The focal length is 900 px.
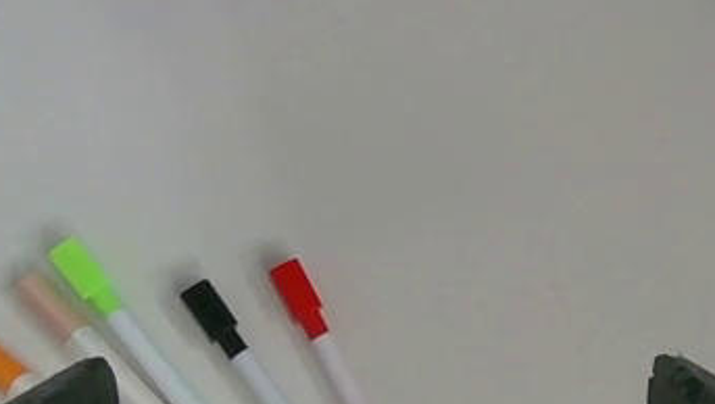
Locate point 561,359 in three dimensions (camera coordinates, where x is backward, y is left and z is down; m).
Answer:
(-0.382, -0.089, 0.069)

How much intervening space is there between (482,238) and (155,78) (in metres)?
0.16

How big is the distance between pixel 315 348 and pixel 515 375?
0.09 m

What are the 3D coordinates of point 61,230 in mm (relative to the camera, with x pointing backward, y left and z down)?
(-370, 120, 12)

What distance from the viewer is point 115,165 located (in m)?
0.38

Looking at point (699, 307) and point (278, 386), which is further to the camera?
point (699, 307)

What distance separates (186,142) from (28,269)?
8.4 centimetres

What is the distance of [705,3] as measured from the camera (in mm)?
459

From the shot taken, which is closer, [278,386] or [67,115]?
[278,386]

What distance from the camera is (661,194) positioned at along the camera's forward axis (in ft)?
1.37

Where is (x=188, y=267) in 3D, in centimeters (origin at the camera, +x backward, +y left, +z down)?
(-37.2, 6.9, 2.8)

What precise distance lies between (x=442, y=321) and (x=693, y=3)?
218 mm

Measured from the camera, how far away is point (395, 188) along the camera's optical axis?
398mm

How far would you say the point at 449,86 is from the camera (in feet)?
1.38

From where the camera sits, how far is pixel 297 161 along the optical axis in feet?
1.30

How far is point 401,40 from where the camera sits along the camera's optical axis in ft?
1.39

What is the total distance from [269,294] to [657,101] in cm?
21.2

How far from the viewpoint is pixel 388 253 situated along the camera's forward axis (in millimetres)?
387

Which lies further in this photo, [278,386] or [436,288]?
[436,288]

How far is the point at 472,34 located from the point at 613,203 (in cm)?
10.4

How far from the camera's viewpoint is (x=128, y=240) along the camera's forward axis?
373 mm
